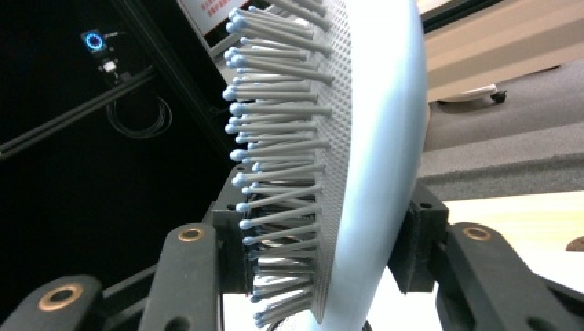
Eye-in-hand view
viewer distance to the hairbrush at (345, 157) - 3 inches
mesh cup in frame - N
